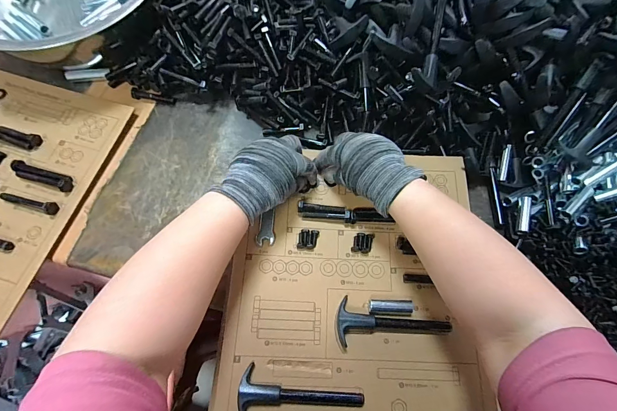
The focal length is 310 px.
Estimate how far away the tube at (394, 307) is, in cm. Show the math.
Edges: (368, 307), (414, 308)
Physical size ≈ 5.4 cm
Apparent size = √((414 − 368)² + (308 − 307)²) = 46 px
Distance = focal length × physical size ÷ apparent size = 310 × 5.4 ÷ 46 = 36.4 cm
